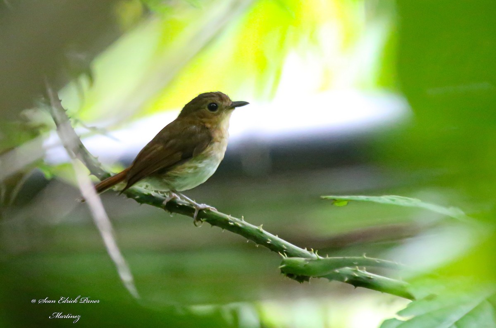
From the lens, the bird located at column 183, row 150 is about 17.4 inches away.
The distance from the bird located at column 183, row 150 to the thin twig located at column 88, row 186 is 3.0 inches.
The camera sees the surface at column 287, row 22 at a depth of 18.0 inches.
Given the thin twig located at column 88, row 186 and the green stem located at column 243, row 230, the farther one from the lens is the thin twig.
